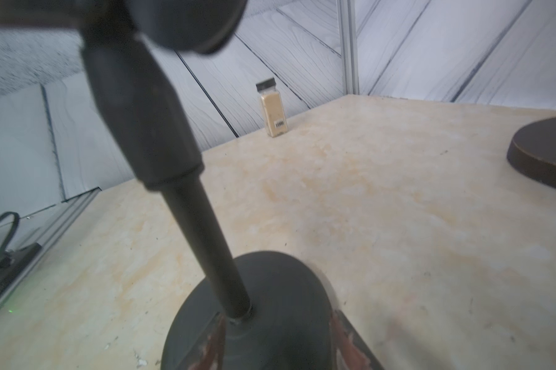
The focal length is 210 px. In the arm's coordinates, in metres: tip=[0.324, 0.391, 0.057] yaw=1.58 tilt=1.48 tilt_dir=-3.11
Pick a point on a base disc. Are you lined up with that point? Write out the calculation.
Base disc: at (283, 339)
Going straight down, the gripper lands at: (296, 355)
Offset right in the picture ≈ -0.007 m
Offset up in the picture ≈ 0.007 m
Picture right, in the arm's axes = (cos(yaw), sin(yaw)) = (cos(1.58), sin(1.58)) = (-0.009, 1.000)
Picture up, in the arm's axes = (-sin(yaw), cos(yaw)) = (-1.000, -0.009)
Move = offset right × picture right + offset up × picture up = -0.007 × (-0.009, 1.000) + 0.007 × (-1.000, -0.009) = (-0.007, -0.007) m
Target = tip + move = (0.324, 0.391) + (-0.007, -0.007) = (0.317, 0.384) m
Length of the move = √((-0.007)² + (-0.007)²) = 0.010 m
Lined up (within 0.02 m)? 0.010 < 0.02, so yes
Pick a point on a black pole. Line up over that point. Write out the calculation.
Black pole: at (136, 99)
Going straight down, the gripper lands at: (296, 355)
Offset right in the picture ≈ -0.022 m
Offset up in the picture ≈ 0.013 m
Picture right, in the arm's axes = (cos(yaw), sin(yaw)) = (cos(1.58), sin(1.58)) = (-0.009, 1.000)
Picture up, in the arm's axes = (-sin(yaw), cos(yaw)) = (-1.000, -0.009)
Move = offset right × picture right + offset up × picture up = -0.022 × (-0.009, 1.000) + 0.013 × (-1.000, -0.009) = (-0.013, -0.022) m
Target = tip + move = (0.324, 0.391) + (-0.013, -0.022) = (0.311, 0.369) m
Length of the move = √((-0.013)² + (-0.022)²) = 0.026 m
Lined up before moving (within 0.02 m)? 0.026 ≥ 0.02, so no
